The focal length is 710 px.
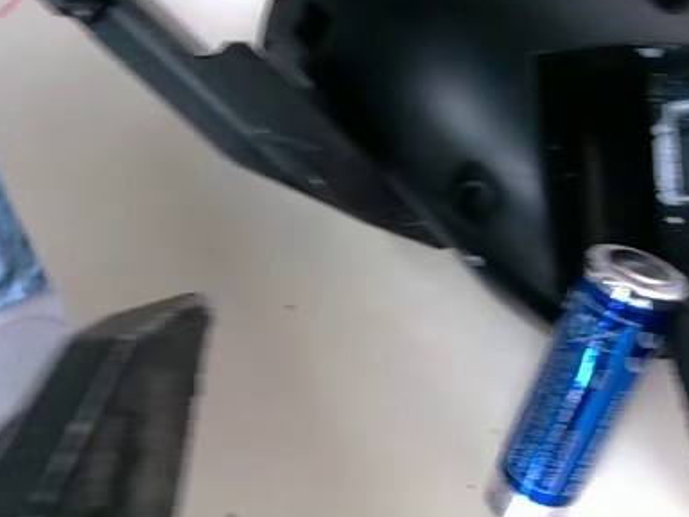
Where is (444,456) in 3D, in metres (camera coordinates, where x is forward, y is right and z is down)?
(0.136, 0.020, 0.039)

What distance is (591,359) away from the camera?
0.331 feet

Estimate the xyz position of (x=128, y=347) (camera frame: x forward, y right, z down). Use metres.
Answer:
(0.074, -0.022, 0.009)

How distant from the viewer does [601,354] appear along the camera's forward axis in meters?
0.10

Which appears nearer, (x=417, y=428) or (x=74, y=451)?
(x=74, y=451)

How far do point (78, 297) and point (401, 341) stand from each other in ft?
0.27

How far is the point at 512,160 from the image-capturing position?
4.28 inches

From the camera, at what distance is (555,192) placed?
107 millimetres

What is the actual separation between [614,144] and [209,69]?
0.211 feet

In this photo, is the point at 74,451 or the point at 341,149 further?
the point at 341,149

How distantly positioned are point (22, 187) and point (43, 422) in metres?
0.14

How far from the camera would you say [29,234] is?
180 millimetres

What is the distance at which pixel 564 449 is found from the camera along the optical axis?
105 mm

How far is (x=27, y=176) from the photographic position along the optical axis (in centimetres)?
18.5

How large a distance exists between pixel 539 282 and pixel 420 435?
0.05 metres

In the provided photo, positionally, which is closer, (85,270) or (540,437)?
(540,437)

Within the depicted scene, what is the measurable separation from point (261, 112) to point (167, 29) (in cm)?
1.9

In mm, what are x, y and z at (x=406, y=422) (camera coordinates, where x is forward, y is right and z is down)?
(140, 13, 33)

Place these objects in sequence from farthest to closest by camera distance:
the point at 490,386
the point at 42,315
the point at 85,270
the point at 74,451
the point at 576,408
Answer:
1. the point at 42,315
2. the point at 85,270
3. the point at 490,386
4. the point at 576,408
5. the point at 74,451

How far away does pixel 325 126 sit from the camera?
117 millimetres

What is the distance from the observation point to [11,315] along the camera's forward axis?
1.314 feet

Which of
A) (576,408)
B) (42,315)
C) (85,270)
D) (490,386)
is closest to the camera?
(576,408)
